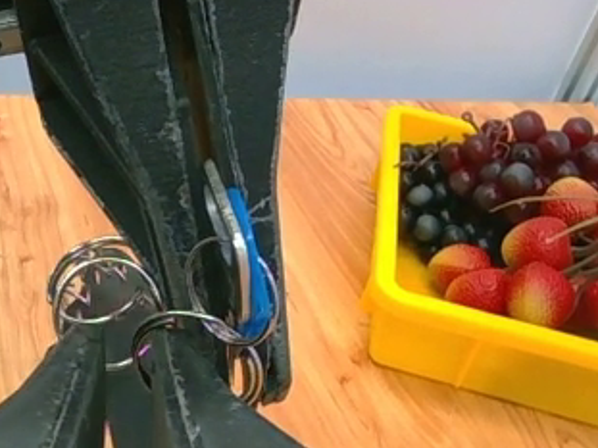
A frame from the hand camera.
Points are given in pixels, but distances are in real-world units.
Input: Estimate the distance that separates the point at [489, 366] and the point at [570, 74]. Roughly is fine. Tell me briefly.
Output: Around 550 millimetres, point to point.
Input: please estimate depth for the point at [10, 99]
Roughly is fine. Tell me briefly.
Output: It's roughly 653 millimetres from the lens.
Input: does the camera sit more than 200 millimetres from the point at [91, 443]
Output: no
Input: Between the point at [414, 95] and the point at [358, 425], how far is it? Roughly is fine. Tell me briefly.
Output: 497 millimetres
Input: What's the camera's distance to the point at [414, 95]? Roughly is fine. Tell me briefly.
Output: The camera is 889 millimetres from the point at [414, 95].
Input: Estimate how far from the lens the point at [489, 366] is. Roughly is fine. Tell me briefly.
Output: Roughly 492 millimetres from the viewpoint.
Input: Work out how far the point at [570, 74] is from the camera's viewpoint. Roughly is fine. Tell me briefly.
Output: Around 954 millimetres.
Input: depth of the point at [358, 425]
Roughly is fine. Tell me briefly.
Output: 463 millimetres or so.
